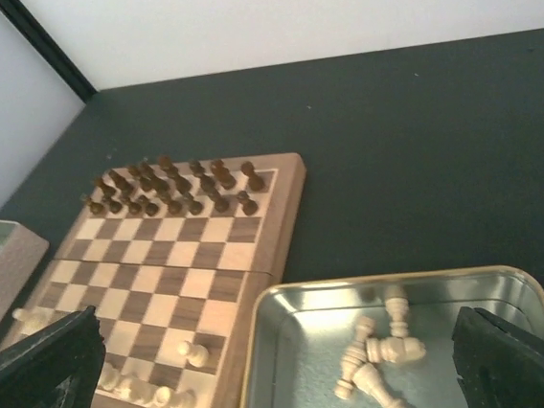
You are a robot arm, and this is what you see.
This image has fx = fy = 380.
hey which is further back, the point at (399, 136) or the point at (405, 393)
point at (399, 136)
Which would the camera see as farther away: the point at (512, 159) or the point at (387, 83)?
point at (387, 83)
From where the camera stands, is the point at (396, 183) or the point at (438, 243) closer?
point at (438, 243)
Need depth of the point at (52, 189) from the camera. Measure in inches. Just the number.
23.7
